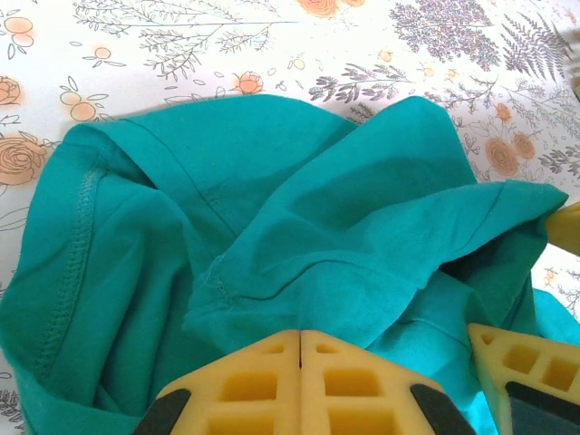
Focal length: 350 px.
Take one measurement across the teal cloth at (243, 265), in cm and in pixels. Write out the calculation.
Actual span ≈ 21.8 cm
Edges: (19, 265), (532, 265)
Span in the image = 532 - 19 = 513 px
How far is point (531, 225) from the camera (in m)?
0.171
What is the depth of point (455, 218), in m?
0.143
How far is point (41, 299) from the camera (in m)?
0.132
